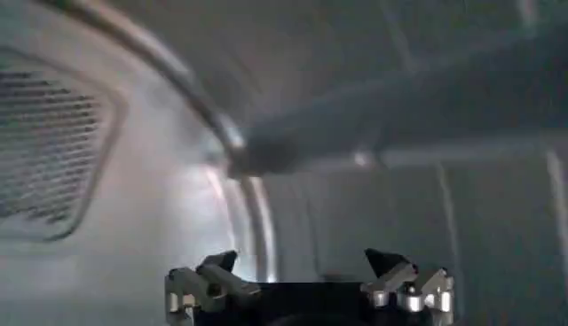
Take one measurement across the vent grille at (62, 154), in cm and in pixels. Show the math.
Real size ≈ 15.8 cm
Edge pixels: (62, 65), (62, 238)
Size in the image = 238 - 65 = 173 px
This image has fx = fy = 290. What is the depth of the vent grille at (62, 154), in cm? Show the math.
Distance = focal length · real size / size in the image = 290 · 15.8 / 173 = 26.5 cm
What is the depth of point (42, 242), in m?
0.261
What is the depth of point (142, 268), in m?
0.309
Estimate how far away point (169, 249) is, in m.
0.323
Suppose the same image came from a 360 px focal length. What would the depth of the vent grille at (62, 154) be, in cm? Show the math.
Distance = focal length · real size / size in the image = 360 · 15.8 / 173 = 32.9 cm
